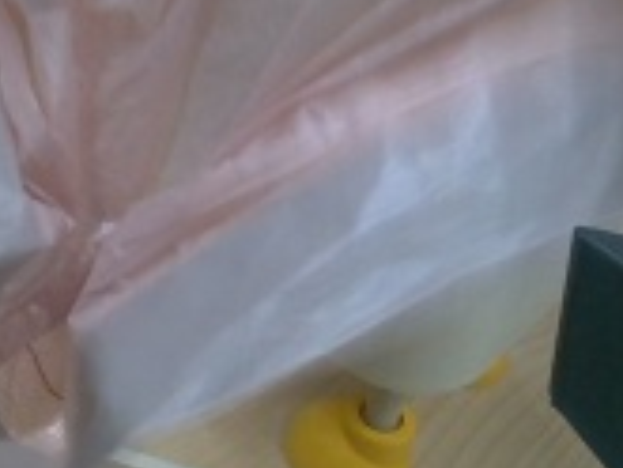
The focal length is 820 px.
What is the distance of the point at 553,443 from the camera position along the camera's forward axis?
334 mm

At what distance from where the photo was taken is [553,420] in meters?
0.344

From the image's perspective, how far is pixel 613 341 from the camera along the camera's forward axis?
0.095 metres

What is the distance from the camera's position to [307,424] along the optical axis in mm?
305

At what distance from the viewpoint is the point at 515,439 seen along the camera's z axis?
333 millimetres

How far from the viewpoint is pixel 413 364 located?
23.9cm

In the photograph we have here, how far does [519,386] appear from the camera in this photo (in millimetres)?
357
